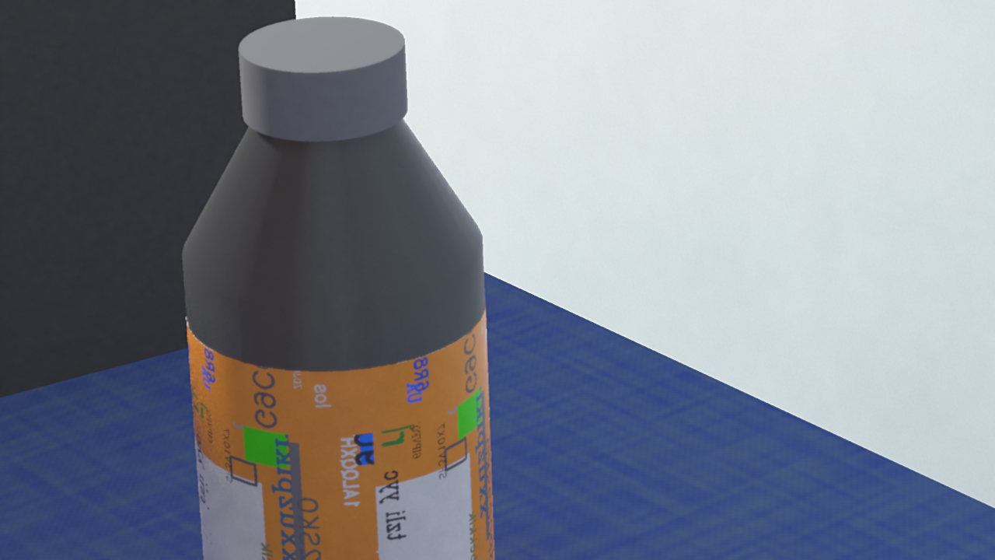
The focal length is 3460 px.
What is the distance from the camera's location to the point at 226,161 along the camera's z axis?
2.638ft

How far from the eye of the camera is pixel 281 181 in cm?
61.8

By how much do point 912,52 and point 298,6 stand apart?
315 mm

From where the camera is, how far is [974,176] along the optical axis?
1000mm

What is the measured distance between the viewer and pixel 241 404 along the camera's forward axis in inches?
24.70

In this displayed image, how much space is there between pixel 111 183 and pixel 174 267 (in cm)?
2.8

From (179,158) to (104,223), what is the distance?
23 mm

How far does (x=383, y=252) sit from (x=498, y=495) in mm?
136

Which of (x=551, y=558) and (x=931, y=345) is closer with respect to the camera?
(x=551, y=558)

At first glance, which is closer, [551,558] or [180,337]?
[551,558]

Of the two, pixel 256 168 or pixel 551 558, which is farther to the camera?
pixel 551 558

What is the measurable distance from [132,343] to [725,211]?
0.33 meters

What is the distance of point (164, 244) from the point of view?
803mm

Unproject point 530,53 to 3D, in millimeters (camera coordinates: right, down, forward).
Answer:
(11, -75, 1151)

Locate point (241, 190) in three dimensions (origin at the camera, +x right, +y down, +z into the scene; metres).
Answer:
(-0.046, -0.016, 0.623)

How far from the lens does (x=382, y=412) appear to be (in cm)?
62.4

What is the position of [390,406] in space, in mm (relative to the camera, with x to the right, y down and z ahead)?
(-19, 23, 624)

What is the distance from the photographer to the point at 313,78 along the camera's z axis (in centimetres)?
61.0

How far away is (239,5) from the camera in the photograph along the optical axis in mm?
792

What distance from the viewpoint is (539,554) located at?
28.16 inches

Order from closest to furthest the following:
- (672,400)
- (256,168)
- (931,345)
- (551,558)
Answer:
(256,168) → (551,558) → (672,400) → (931,345)

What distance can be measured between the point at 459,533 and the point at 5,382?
18.4 centimetres

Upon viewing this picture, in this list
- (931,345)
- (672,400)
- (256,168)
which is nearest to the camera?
(256,168)
